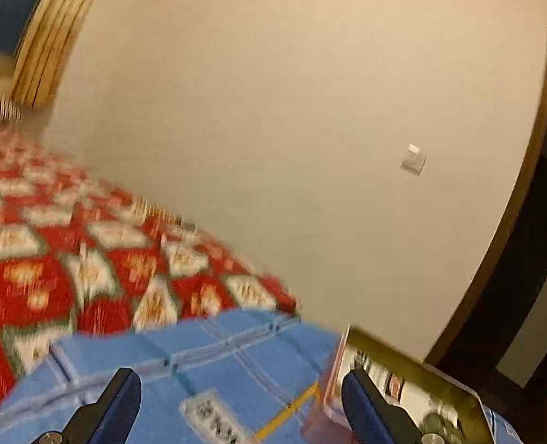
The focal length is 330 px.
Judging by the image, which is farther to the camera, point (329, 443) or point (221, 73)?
point (221, 73)

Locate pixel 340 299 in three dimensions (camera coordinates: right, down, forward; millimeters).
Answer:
(295, 328, 1392)

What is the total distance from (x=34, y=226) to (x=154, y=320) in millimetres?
227

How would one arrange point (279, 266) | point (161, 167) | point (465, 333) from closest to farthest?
point (279, 266) → point (161, 167) → point (465, 333)

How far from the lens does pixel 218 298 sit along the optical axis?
0.409 m

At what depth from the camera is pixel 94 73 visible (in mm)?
1830

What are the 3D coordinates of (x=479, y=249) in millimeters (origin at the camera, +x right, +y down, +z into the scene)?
(850, 70, 1171)

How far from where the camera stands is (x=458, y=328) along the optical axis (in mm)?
1191

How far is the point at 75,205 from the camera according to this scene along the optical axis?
49.5 centimetres

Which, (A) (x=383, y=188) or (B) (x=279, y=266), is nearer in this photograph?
(A) (x=383, y=188)

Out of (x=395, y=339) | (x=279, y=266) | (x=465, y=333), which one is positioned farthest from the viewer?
(x=465, y=333)

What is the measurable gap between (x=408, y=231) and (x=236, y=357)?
1182 mm

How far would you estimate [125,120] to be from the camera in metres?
1.870

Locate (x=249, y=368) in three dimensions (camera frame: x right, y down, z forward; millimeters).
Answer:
(-20, 125, 264)

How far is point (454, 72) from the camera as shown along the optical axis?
1.196m

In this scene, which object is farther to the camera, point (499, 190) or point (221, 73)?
point (221, 73)

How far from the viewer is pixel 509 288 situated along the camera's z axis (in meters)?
2.344

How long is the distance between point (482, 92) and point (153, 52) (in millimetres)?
1798

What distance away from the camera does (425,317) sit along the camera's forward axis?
1250 millimetres

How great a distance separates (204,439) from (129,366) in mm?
70

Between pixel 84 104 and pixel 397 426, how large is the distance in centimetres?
238.4

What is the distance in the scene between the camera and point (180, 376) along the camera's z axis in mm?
208

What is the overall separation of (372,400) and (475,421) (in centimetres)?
32.1
